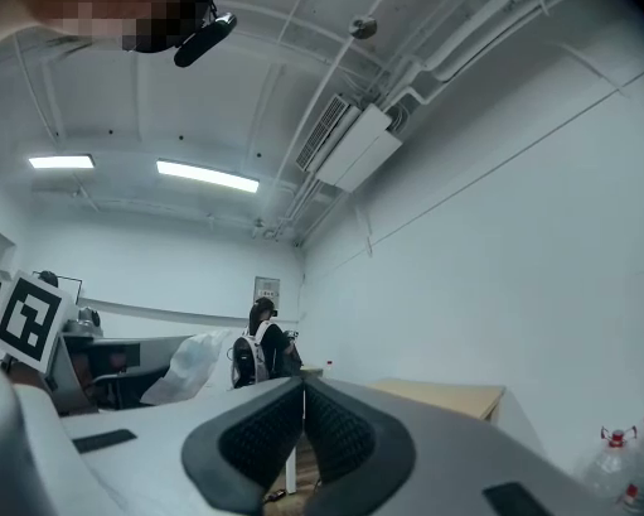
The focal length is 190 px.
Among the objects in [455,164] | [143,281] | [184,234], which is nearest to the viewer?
[455,164]

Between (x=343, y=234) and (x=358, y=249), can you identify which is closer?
(x=358, y=249)

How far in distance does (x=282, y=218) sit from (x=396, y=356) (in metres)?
2.61

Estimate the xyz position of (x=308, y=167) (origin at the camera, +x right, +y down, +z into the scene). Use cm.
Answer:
(-14.5, -104.7, 211.0)

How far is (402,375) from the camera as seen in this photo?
144.9cm

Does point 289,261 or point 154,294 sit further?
point 289,261

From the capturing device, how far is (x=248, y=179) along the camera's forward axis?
2.09m

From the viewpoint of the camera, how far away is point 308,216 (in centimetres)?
340.2

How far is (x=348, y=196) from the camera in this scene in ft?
9.18

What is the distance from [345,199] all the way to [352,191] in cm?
45.4

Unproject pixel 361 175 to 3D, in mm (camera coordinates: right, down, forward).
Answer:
(465, -966, 2185)

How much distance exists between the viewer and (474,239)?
1232 mm

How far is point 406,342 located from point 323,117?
2215 mm

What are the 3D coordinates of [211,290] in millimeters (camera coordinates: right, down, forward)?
(-1838, 518, 2807)

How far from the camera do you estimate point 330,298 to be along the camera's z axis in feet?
8.95

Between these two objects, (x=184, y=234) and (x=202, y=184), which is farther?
(x=184, y=234)

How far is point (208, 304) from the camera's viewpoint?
271.3cm

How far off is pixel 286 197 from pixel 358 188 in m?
1.15

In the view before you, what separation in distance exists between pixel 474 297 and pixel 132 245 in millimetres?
4447

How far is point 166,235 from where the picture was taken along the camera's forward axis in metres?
2.71

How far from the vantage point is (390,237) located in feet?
6.53

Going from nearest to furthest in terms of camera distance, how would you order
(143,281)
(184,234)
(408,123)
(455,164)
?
(455,164) → (408,123) → (143,281) → (184,234)

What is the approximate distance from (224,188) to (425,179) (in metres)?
2.75
